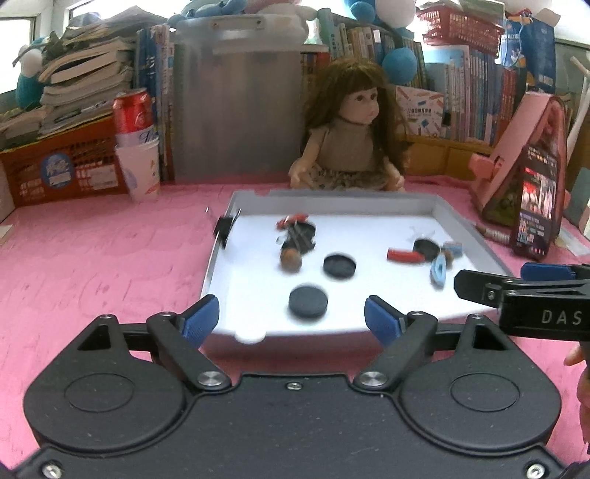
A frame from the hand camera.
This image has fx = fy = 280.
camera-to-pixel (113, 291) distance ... 235 mm
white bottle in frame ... 0
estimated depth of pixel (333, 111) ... 385 mm
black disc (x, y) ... (308, 301)
